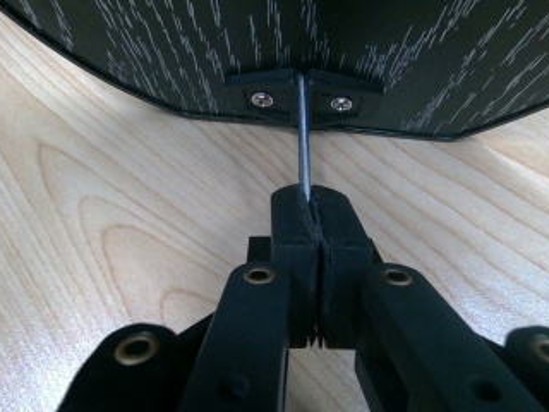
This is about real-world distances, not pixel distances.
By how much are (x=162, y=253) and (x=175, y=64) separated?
5.5 cm

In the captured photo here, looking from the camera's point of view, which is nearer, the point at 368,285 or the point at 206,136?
the point at 368,285

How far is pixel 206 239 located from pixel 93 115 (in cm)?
7.0

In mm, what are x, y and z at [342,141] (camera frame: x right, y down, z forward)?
(24, -23, 133)

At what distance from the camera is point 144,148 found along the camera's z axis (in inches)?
5.19

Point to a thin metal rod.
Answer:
(304, 143)

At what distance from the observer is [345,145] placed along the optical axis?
132 mm

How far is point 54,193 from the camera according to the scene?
12.3 cm

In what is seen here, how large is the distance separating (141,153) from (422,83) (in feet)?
0.306

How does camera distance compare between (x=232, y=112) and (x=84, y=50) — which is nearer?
(x=84, y=50)

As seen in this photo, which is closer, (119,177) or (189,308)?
(189,308)

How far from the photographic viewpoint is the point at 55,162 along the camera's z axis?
0.129m

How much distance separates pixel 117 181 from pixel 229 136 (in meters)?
0.041

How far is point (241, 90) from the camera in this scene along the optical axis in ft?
0.307

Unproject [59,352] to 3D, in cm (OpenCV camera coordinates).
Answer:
(-5.7, 3.9, 9.8)

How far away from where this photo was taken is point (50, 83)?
0.490 feet

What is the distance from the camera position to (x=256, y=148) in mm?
132

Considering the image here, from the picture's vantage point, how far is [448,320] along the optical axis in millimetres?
58
